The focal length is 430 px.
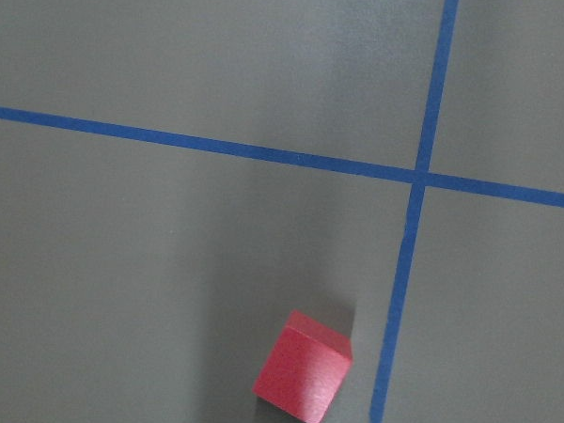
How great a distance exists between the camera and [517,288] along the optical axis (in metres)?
0.30

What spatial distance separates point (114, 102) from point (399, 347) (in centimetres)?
28.1

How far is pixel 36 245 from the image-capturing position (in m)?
0.34

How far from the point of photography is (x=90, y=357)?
331 millimetres

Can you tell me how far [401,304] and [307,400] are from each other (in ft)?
0.31

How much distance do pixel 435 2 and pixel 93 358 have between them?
1.202 feet

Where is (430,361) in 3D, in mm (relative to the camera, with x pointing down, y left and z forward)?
(104, -103, 302)

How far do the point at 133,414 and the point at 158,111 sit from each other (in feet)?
0.75

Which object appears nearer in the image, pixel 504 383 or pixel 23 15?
pixel 504 383

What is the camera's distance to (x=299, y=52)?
32.1 cm

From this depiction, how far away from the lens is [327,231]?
1.029ft

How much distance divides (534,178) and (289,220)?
172 millimetres

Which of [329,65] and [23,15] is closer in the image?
[329,65]

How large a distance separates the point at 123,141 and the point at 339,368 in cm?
22.8

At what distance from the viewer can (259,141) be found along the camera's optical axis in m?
0.32

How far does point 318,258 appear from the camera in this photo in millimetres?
314

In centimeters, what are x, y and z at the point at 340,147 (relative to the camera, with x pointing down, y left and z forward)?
(-4.7, -4.3, 31.5)

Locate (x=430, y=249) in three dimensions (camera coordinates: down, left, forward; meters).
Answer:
(0.027, -0.104, 0.304)

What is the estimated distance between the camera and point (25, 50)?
34.8 centimetres

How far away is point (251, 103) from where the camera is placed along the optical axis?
324mm
